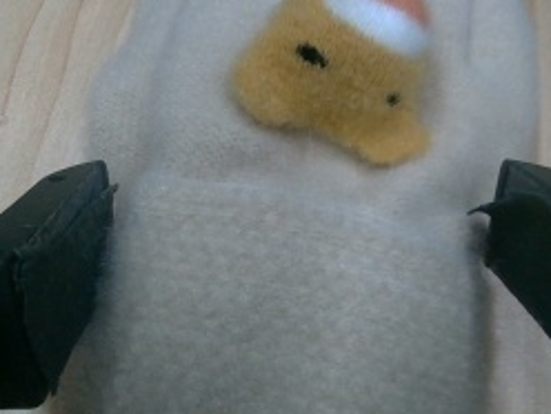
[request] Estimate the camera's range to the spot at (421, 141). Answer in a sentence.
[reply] It's roughly 9.7 cm from the lens.
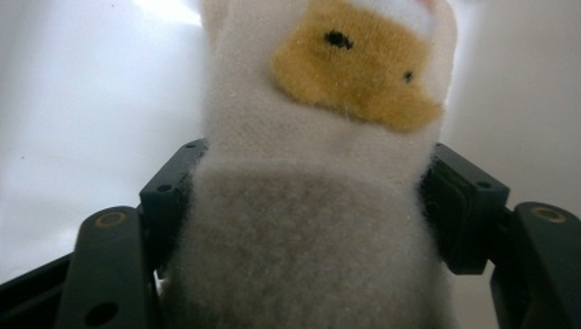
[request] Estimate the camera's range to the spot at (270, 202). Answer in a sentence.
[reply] It's roughly 7.1 cm from the lens.
